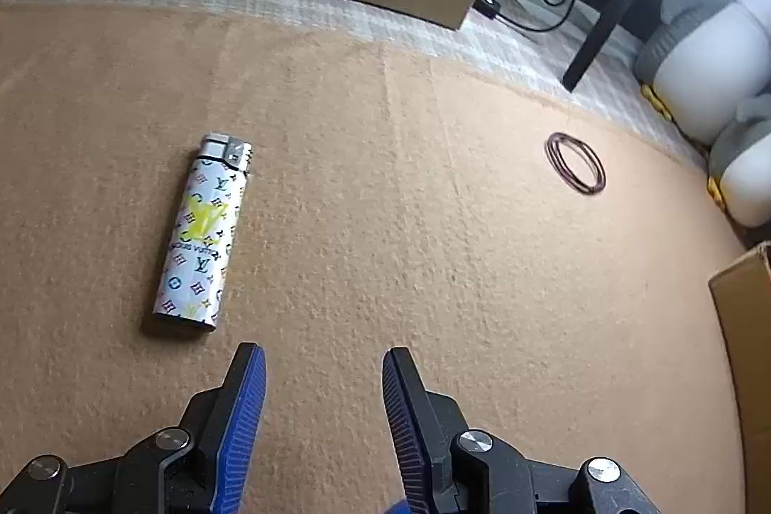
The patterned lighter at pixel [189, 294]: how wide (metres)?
Probably around 0.02 m.

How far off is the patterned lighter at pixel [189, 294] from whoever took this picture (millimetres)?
144 mm.

